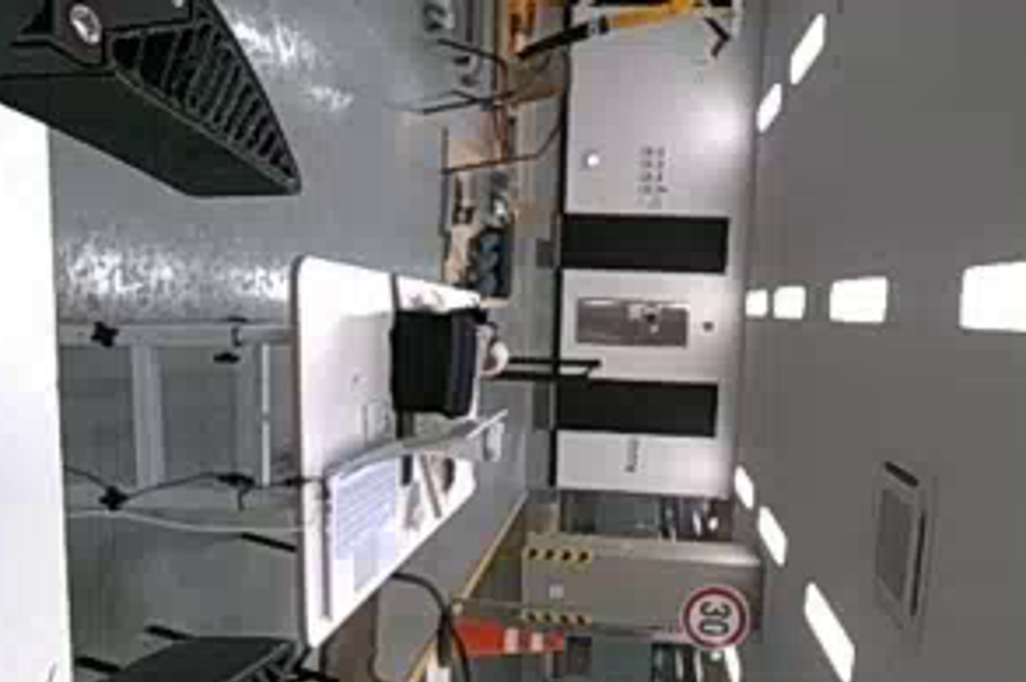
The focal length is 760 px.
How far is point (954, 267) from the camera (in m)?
3.652
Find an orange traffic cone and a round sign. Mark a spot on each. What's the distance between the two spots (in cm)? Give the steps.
Orange traffic cone: at (491, 638), depth ≈ 488.3 cm
Round sign: at (716, 617), depth ≈ 521.0 cm
Difference in the image plane ≈ 150.3 cm
Depth difference = 521.0 - 488.3 = 32.7 cm
Total distance = √(difference in the image plane² + depth difference²) = √(150.3² + 32.7²) = 153.8 cm
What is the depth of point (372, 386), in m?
1.393
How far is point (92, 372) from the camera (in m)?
1.632
